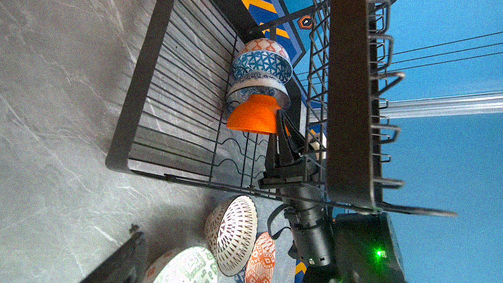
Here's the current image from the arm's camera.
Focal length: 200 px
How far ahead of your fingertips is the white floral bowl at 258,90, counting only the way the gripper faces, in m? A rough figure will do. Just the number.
0.25
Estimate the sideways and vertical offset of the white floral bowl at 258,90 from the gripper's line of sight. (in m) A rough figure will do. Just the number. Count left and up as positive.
[-0.03, 0.00]
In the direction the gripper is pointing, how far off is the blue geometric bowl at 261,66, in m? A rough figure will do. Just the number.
0.29
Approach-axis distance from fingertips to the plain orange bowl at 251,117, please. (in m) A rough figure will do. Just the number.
0.21
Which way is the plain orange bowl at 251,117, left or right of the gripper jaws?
right
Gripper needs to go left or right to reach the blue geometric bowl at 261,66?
right
